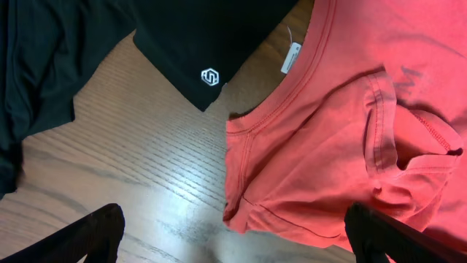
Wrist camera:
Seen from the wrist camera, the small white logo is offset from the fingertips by 2.5 centimeters left.
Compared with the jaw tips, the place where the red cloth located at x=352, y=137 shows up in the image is higher.
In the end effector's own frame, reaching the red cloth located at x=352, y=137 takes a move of 12.5 centimeters right, 4.4 centimeters down and 15.2 centimeters forward.
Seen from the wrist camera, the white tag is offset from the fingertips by 5.8 centimeters right.
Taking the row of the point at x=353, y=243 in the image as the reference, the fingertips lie above it.
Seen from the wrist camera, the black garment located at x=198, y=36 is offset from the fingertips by 3.6 centimeters left.
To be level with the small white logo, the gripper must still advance 16.9 centimeters.
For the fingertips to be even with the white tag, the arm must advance 18.5 centimeters.
